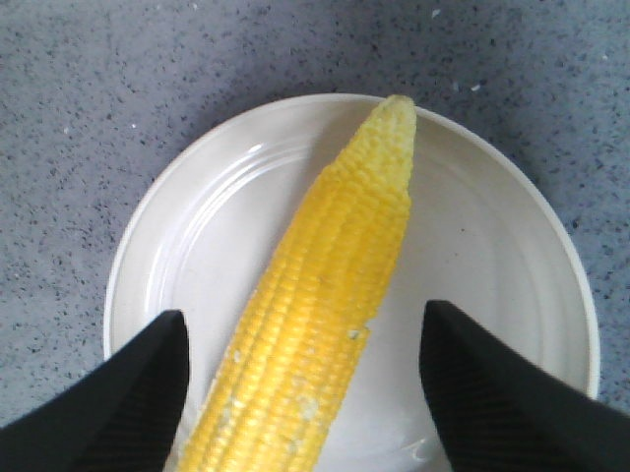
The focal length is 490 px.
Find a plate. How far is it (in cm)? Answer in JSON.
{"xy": [488, 248], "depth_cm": 19.1}
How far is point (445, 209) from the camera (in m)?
0.197
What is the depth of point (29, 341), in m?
0.258
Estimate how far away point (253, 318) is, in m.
0.177
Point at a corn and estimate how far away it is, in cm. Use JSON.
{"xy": [285, 373], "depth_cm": 16.6}
